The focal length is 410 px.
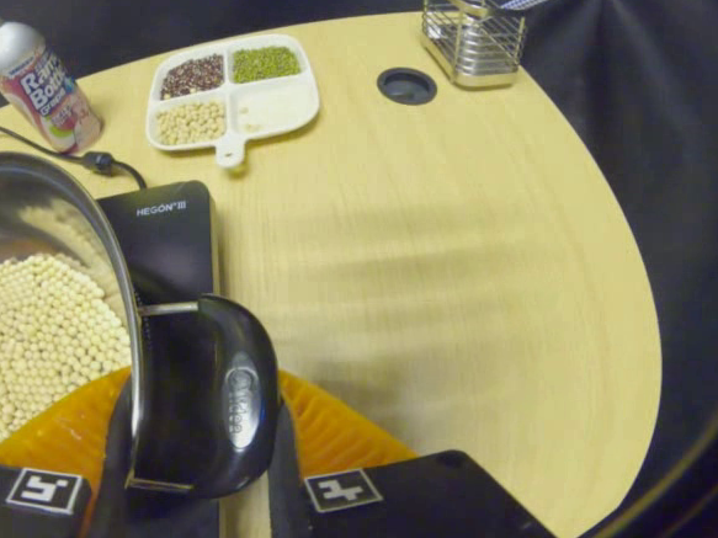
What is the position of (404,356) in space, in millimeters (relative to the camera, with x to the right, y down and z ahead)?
(30, 56, 227)

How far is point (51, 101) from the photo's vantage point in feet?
0.770

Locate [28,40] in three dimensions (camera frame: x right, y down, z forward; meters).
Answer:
(-0.240, -0.209, 0.181)

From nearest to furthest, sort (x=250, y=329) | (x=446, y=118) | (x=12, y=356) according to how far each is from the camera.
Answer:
1. (x=250, y=329)
2. (x=12, y=356)
3. (x=446, y=118)

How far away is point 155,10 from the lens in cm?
37.4

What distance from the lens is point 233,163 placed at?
0.265 metres

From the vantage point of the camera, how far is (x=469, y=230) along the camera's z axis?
259 mm

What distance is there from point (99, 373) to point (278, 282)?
12.4 cm

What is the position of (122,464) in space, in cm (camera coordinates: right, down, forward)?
(-5.0, 5.7, 7.4)

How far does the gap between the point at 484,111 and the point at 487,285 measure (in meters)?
0.166

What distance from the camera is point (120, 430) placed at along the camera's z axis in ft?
0.286

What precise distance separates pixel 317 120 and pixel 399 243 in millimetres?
136

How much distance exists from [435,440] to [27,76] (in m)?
0.417

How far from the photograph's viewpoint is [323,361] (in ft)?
0.738

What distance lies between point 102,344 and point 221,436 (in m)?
0.105

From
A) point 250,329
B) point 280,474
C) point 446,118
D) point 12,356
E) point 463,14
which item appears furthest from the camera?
point 446,118

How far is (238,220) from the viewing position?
263 millimetres

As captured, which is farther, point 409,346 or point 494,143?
point 494,143

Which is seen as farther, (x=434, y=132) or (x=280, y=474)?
(x=434, y=132)

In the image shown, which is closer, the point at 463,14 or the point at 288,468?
the point at 288,468

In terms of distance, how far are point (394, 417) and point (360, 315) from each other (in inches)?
2.84

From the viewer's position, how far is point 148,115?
0.965 ft

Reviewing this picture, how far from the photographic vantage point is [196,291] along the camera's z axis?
194 millimetres
